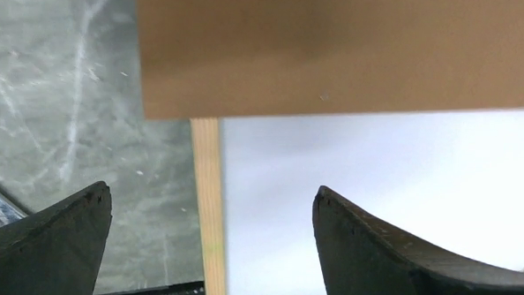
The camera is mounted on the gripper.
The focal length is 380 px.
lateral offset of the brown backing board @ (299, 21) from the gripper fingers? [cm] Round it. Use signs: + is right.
+4
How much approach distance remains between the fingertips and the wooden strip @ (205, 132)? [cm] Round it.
6
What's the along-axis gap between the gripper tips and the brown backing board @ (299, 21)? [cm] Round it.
9
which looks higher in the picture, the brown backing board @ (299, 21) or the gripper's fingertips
the brown backing board @ (299, 21)
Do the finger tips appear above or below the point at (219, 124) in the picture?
below
